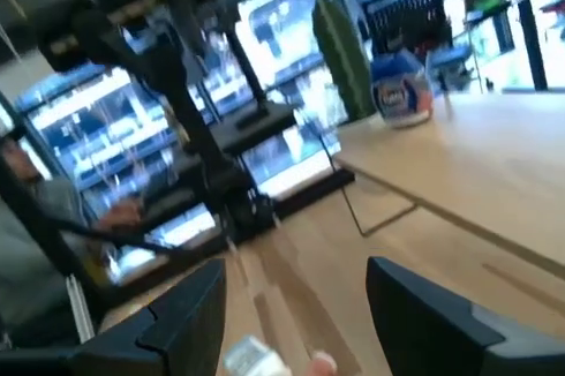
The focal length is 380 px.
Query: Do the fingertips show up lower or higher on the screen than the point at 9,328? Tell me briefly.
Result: In the picture, the fingertips appear higher than the point at 9,328.
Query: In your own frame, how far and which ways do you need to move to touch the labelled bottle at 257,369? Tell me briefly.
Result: Should be 0.021 metres left, 0.239 metres down and 0.211 metres forward.
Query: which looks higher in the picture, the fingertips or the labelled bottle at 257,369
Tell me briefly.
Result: The fingertips are higher in the picture.
